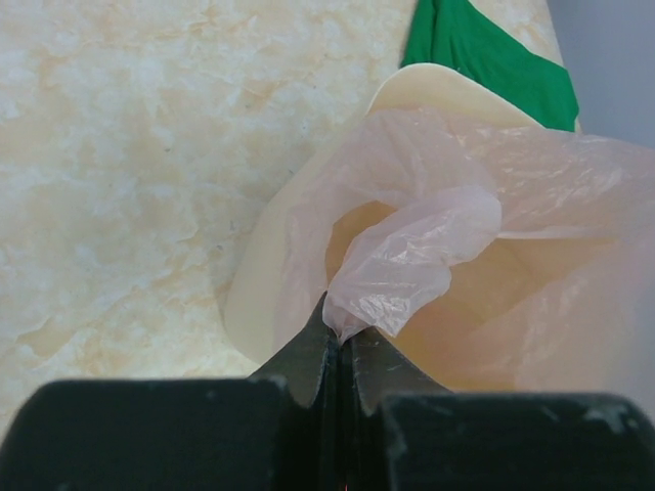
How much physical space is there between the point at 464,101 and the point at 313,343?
21.8cm

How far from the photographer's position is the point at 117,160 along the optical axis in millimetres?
424

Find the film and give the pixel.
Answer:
[413,257]

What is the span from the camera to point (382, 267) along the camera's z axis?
12.4 cm

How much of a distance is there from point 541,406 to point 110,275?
431 mm

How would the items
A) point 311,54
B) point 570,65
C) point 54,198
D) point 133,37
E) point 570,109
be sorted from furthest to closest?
point 570,65
point 570,109
point 311,54
point 133,37
point 54,198

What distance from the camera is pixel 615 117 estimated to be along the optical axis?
2.408ft

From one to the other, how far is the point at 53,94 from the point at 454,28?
496mm

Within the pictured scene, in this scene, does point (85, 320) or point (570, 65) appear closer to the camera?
point (85, 320)

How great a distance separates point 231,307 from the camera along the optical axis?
423 millimetres

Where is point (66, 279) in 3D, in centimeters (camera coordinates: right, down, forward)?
(-23.0, 3.0, 39.4)

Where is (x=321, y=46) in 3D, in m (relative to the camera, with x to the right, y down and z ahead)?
(-0.006, -0.241, 0.534)

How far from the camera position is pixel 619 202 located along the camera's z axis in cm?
20.4

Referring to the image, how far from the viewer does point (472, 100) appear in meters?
0.268

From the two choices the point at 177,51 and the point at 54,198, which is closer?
the point at 54,198

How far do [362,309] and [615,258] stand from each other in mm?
154

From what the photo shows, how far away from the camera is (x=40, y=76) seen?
0.408 metres

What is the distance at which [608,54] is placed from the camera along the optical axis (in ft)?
2.375
